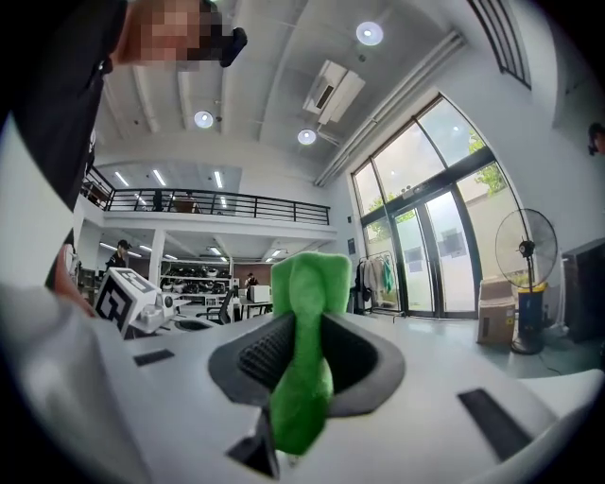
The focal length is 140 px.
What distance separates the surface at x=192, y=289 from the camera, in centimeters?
300.7 cm
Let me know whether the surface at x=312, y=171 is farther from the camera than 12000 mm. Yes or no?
No
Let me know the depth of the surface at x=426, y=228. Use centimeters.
246.3 cm
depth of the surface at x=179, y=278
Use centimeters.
279.3 cm
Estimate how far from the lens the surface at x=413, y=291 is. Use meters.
2.613 m
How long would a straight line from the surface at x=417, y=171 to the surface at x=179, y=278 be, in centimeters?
628.3 cm
